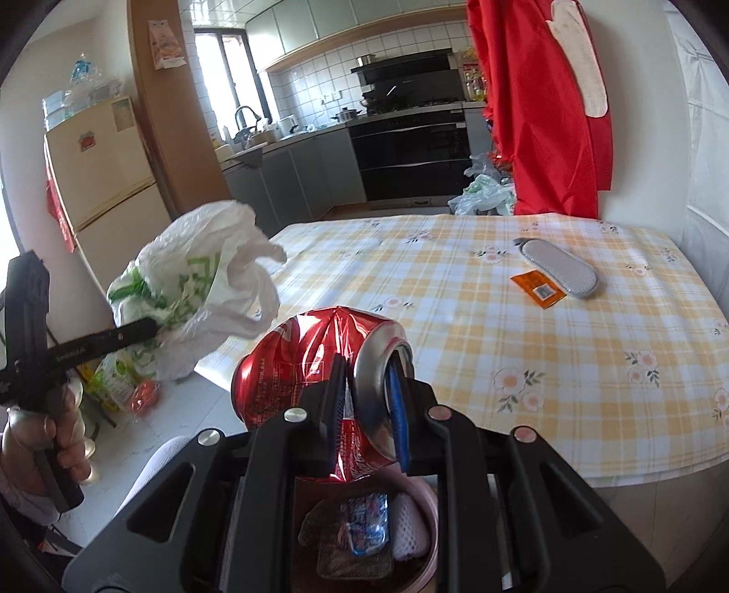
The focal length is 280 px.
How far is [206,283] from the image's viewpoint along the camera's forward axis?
20.3 cm

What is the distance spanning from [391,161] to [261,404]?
2.190 m

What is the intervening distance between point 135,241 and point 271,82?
2.356 metres

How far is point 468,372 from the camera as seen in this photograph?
0.310 m

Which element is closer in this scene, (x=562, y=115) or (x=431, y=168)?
(x=562, y=115)

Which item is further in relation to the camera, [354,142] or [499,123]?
[354,142]

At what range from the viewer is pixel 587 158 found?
0.411 metres

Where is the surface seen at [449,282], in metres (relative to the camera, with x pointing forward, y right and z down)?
(0.462, 0.142, -0.016)

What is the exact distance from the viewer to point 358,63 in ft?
6.457

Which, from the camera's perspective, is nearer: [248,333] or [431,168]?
[248,333]

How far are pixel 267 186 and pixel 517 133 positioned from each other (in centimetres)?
158.9

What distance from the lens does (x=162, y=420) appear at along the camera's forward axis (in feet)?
3.036

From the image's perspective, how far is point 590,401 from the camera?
0.220 meters

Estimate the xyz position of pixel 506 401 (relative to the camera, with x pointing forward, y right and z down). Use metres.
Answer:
(0.264, 0.155, 0.119)

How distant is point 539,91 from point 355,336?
64.2cm

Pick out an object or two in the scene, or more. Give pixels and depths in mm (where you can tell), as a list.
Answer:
- orange packet (537,290): 377 mm
- bag (200,282): 201 mm
- fridge (100,182)
- table (456,320): 386 mm
- floor (168,419): 925 mm
- crushed red soda can (314,360): 130 mm

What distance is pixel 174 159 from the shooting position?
0.983 meters

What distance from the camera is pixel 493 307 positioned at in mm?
387
